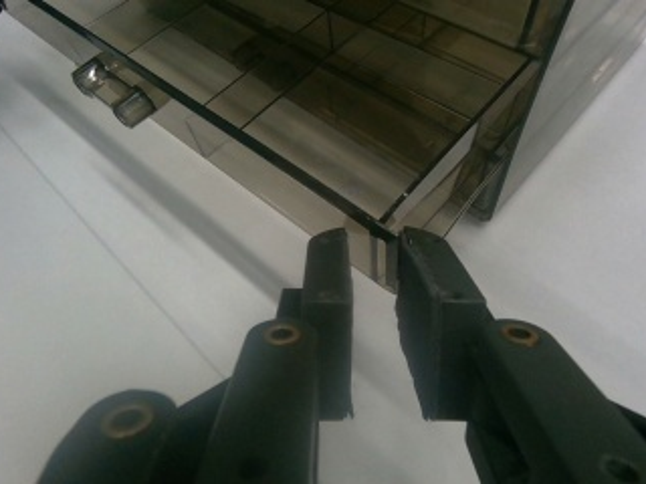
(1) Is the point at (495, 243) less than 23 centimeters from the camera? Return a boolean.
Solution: true
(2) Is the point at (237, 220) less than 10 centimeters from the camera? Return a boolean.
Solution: false
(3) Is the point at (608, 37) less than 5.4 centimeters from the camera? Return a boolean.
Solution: false
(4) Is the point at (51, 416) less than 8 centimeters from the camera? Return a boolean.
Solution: false
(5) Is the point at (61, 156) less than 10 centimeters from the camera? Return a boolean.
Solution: false
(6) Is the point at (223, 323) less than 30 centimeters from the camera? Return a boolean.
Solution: true
